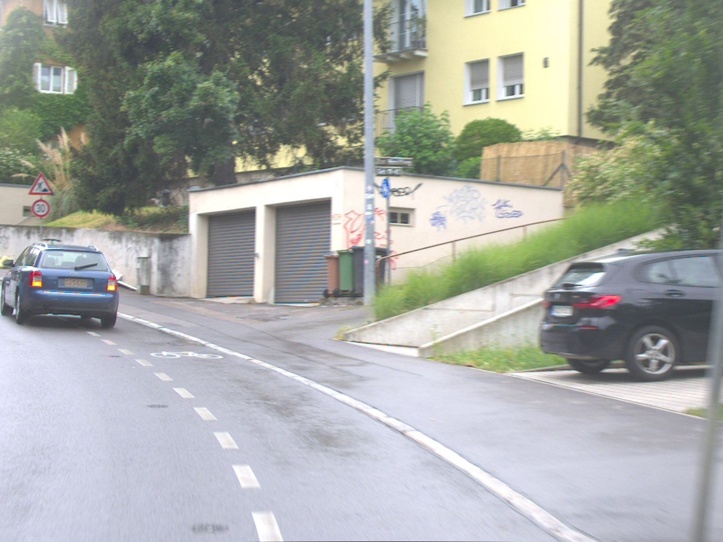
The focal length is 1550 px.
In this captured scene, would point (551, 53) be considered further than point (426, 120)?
Yes

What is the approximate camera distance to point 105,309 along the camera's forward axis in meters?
26.3

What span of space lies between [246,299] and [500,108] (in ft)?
49.5

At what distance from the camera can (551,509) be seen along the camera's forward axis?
9.16m

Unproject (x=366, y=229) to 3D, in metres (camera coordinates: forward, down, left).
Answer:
(33.61, -0.90, -0.12)

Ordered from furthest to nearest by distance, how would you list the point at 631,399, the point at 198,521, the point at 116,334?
the point at 116,334
the point at 631,399
the point at 198,521

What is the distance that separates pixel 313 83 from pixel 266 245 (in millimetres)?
9540

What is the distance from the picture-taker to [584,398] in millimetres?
15467

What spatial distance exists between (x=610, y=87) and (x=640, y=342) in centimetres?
3051

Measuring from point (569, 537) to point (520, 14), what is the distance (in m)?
40.7

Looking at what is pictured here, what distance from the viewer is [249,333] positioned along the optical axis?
26.7m

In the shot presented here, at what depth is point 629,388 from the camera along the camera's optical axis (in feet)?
54.2

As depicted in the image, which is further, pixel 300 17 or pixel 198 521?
pixel 300 17

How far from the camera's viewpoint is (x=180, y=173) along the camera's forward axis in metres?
44.9

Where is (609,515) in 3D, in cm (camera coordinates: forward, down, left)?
(896, 140, -144)

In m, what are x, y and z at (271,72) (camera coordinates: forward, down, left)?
(50.82, -6.49, 2.96)

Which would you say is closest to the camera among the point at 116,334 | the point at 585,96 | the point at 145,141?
the point at 116,334

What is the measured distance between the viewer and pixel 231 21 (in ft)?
151

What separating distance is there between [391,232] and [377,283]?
10.1 ft

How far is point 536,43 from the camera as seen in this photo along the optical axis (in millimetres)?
47158

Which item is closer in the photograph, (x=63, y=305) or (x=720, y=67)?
(x=720, y=67)

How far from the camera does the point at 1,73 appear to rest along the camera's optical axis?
252 ft

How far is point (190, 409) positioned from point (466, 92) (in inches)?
1420
